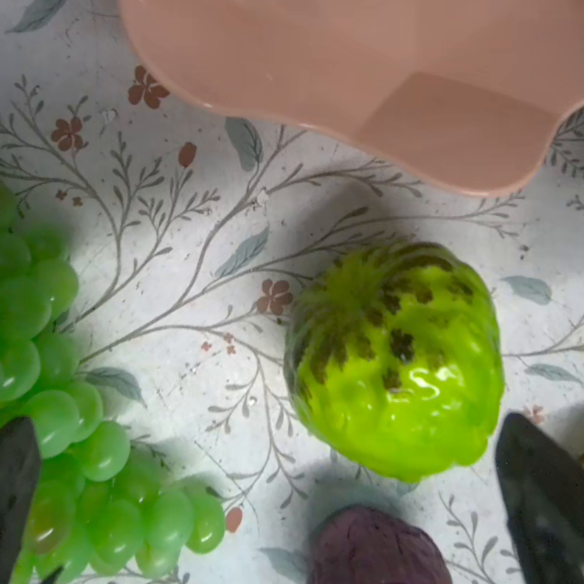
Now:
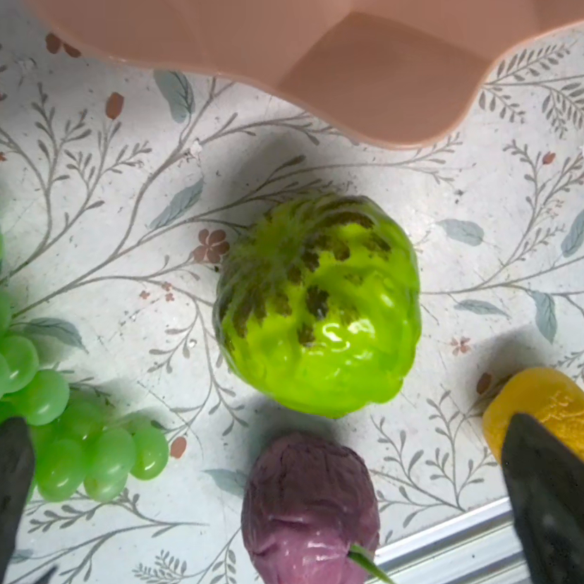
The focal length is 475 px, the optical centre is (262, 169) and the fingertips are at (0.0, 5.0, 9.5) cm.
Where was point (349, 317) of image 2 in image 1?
[437, 362]
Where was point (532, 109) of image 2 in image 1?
out of view
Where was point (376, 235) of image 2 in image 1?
[457, 279]
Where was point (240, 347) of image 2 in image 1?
[318, 394]
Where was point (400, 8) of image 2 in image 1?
[464, 68]
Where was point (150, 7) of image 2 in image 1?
[244, 52]
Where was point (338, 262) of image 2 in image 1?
[421, 305]
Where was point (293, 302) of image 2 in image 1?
[376, 345]
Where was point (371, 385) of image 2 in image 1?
[456, 442]
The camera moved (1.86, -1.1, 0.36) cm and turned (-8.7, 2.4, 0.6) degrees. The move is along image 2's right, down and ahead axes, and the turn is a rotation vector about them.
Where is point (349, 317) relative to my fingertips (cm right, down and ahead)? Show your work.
In image 1: (437, 362)
Lens distortion: small
With the camera's turn undone = (437, 362) rotated by (8.7, -2.4, -0.6) degrees = (409, 279)
Parallax in x = 409 − 349 = 60 px
Pixels from centre = 409 − 262 = 147 px
Depth = (focal length × move right − pixels from centre × move ahead) / parallax = (475 × 1.86 − 147 × 0.36) / 60 = (883.5 − 52.92) / 60 = 830.58 / 60 = 13.8 cm
Right of the camera ≈ 2.5 cm
Down from the camera ≈ 4.0 cm
Offset = (right, down, depth) − fingertips = (2.5, 4.0, 13.8) − (0.0, 5.0, 9.5) = (2.5, -1.0, 4.3) cm
Between the fingers? no
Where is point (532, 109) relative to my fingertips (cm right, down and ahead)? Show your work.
In image 1: out of view, so can't triangulate
Depth by eye ≈ 21.6 cm
Right of the camera = (x − centre x) × depth / focal length = (532 − 262) × 21.6 / 475 = 12.3 cm
Down from the camera = (y − centre y) × depth / focal length = (109 − 169) × 21.6 / 475 = -2.7 cm
Offset = (right, down, depth) − fingertips = (12.3, -2.7, 21.6) − (0.0, 5.0, 9.5) = (12.3, -7.7, 12.1) cm
Between the fingers? no
